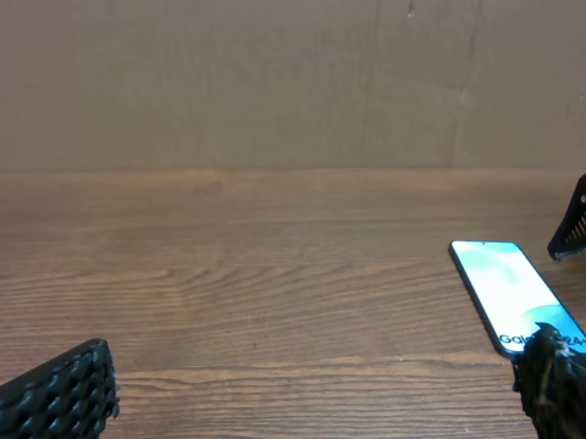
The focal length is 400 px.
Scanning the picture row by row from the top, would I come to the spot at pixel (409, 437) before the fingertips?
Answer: No
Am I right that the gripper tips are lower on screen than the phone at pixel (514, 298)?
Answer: Yes
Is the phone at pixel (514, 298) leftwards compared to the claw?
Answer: No
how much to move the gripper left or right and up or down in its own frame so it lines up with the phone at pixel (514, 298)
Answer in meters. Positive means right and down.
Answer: 0.188, 0.149
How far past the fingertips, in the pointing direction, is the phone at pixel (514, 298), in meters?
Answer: 0.220
